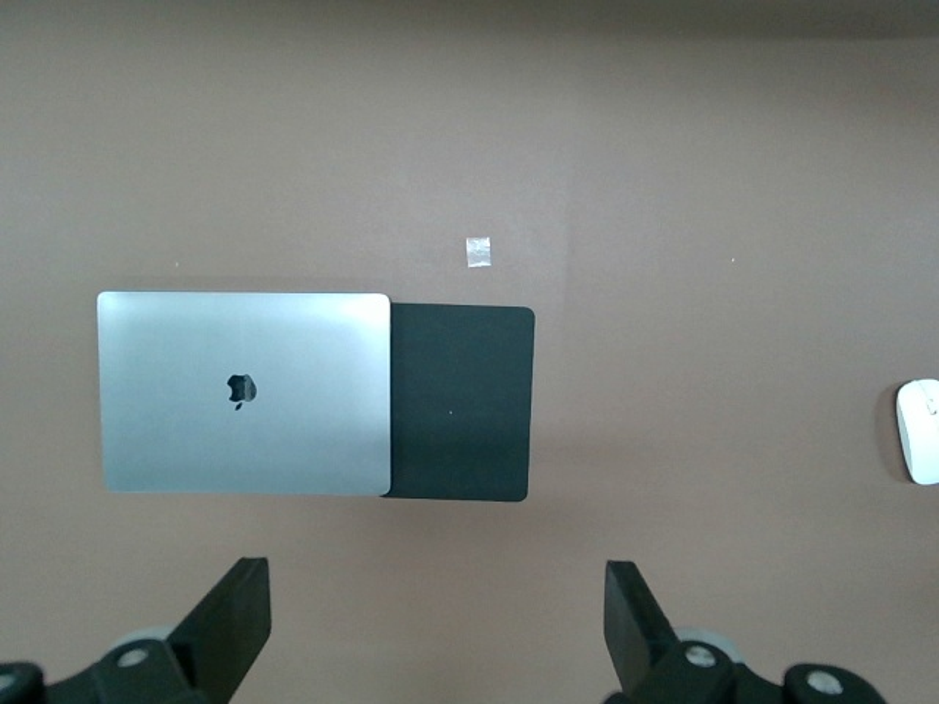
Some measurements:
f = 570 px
Work out how long the silver laptop is.
A) 0.188 m B) 0.303 m
B)
